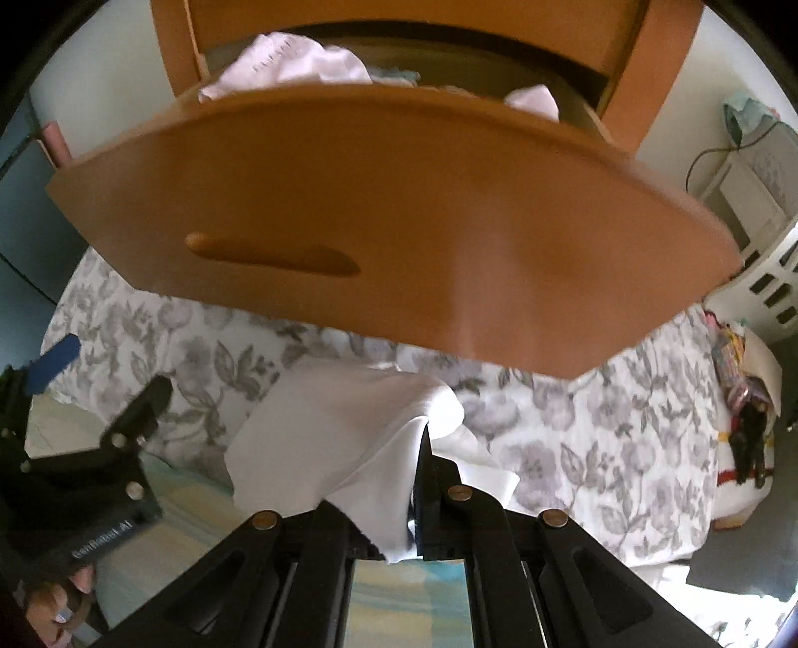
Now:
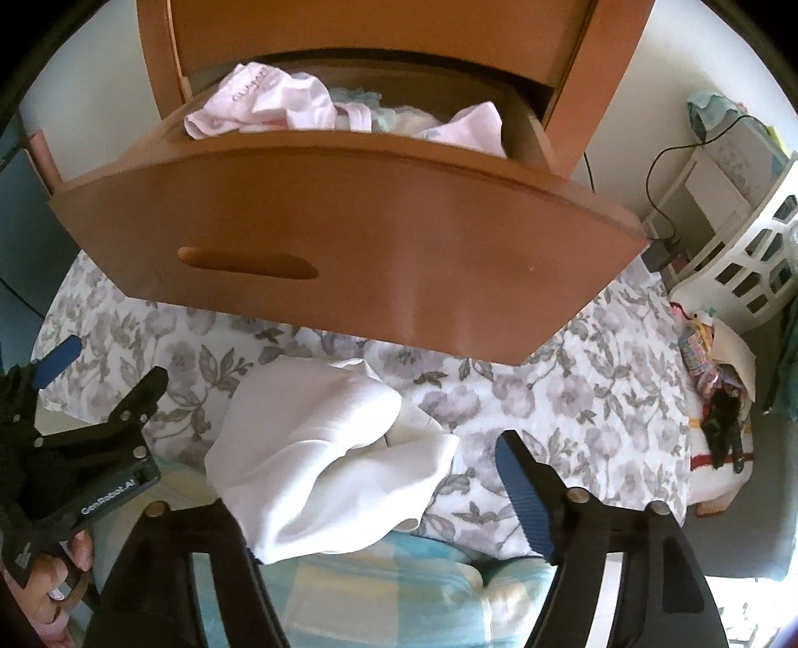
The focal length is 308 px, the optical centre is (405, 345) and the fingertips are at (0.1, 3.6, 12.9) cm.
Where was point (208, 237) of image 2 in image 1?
[226, 221]
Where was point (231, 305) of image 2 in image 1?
[251, 303]
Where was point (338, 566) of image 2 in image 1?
[370, 600]
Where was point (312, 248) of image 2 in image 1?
[349, 237]
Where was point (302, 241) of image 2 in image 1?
[338, 227]
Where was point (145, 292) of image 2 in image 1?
[154, 285]
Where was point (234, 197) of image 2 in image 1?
[256, 170]
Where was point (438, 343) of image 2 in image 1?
[492, 355]
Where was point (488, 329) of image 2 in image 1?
[553, 341]
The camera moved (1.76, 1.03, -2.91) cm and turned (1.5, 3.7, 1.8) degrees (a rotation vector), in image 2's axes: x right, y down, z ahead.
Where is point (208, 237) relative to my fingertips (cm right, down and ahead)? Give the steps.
Same point in image 1: (226, 221)
Lens distortion: too large to triangulate
Depth by eye ~ 13.7 cm
Right of the camera ~ -10.9 cm
Down from the camera ~ -6.0 cm
Offset = (right, down, depth) - fingertips = (-10.9, -6.0, 13.7) - (0.1, 3.6, 12.9) = (-11.0, -9.6, 0.8) cm
Would closing now pinch that exact spot? no
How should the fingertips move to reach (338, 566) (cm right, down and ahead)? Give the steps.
Same point in image 1: (370, 600)
Lens distortion: too large to triangulate
Depth by eye ~ 15.5 cm
Right of the camera ~ -4.2 cm
Down from the camera ~ 14.0 cm
Offset = (right, down, depth) - fingertips = (-4.2, 14.0, 15.5) - (0.1, 3.6, 12.9) = (-4.3, 10.4, 2.6) cm
Would closing now pinch that exact spot? no
